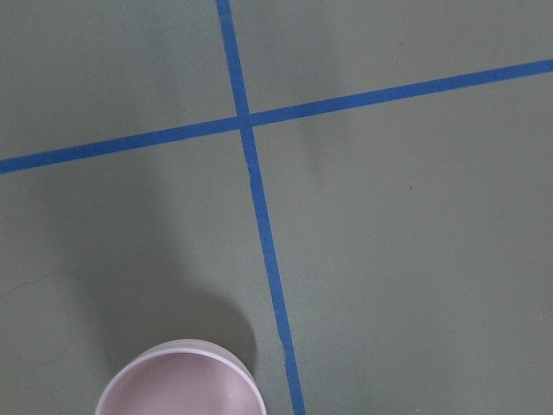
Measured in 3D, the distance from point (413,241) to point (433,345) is 10 centimeters.
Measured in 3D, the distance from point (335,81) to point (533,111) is 17 centimeters.
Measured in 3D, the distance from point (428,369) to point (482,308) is 7 centimeters.
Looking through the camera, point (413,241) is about 34 centimeters away.
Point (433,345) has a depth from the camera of 35 centimeters.
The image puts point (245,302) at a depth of 34 centimeters.
